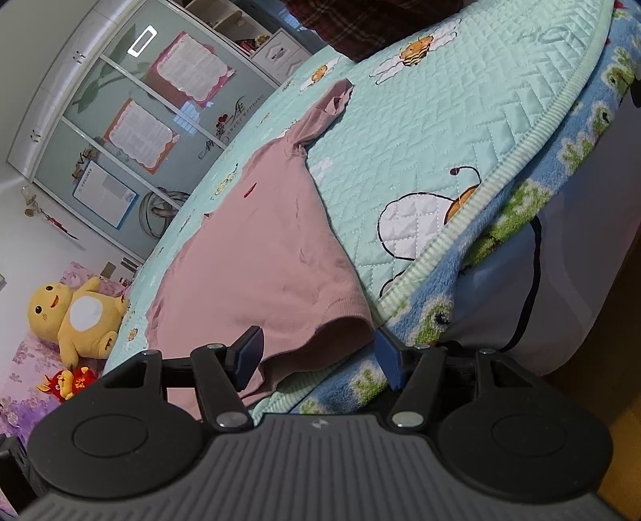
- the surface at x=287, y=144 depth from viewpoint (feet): 1.7
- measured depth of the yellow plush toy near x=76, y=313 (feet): 3.7
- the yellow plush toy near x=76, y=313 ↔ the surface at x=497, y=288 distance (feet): 5.6
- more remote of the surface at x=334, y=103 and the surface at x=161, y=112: surface at x=161, y=112
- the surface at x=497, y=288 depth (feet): 0.5
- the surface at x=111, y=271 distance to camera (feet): 6.9
